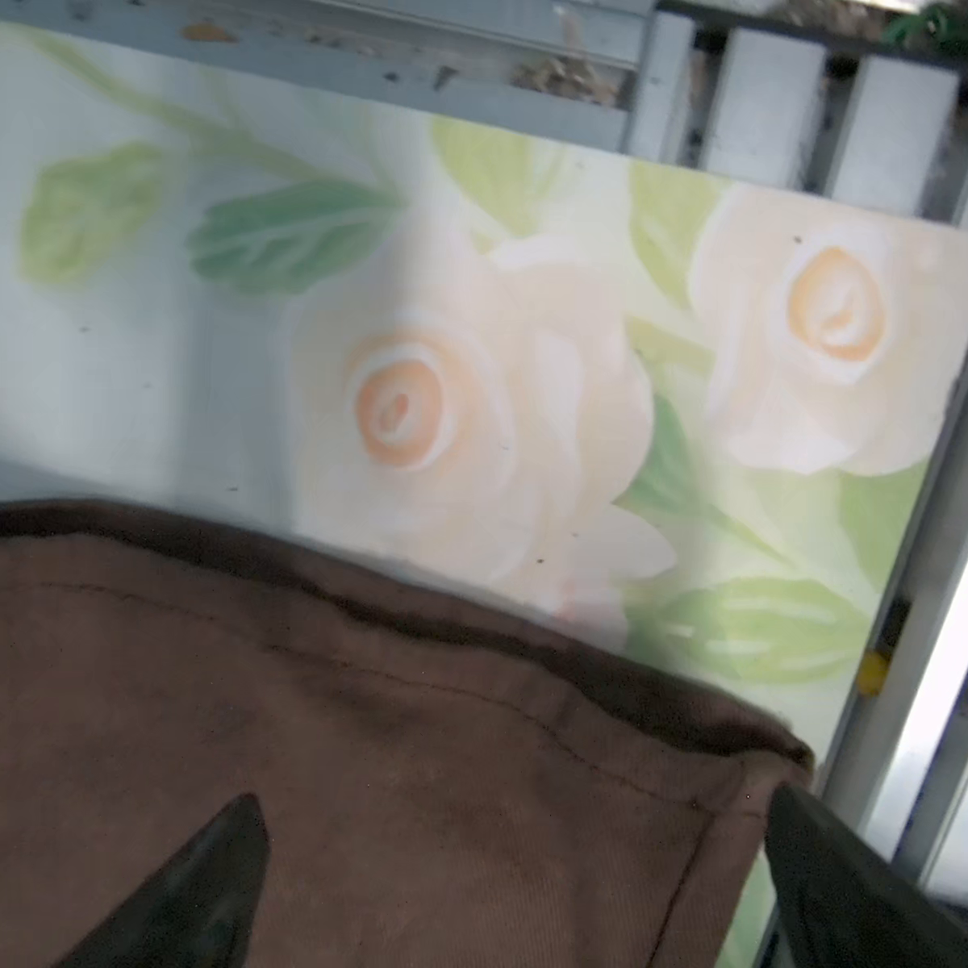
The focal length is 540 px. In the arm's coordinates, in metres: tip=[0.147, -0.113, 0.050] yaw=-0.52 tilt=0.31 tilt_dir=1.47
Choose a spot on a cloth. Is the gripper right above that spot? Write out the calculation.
Cloth: at (511, 794)
Spot straight below the gripper: (520, 696)
Offset right in the picture ≈ -0.003 m
Offset up in the picture ≈ -0.027 m
Picture right, in the arm's axes = (cos(yaw), sin(yaw)) = (cos(-0.52), sin(-0.52)) = (0.868, -0.497)
Picture up, in the arm's axes = (-sin(yaw), cos(yaw)) = (0.497, 0.868)
Move = offset right · picture right + offset up · picture up = -0.003 · (0.868, -0.497) + (-0.027) · (0.497, 0.868) = (-0.016, -0.022) m
Target = tip + move = (0.147, -0.113) + (-0.016, -0.022) = (0.131, -0.135) m
Length of the move = √((-0.016)² + (-0.022)²) = 0.027 m
Lined up (within 0.02 m)? 0.027 ≥ 0.02, so no
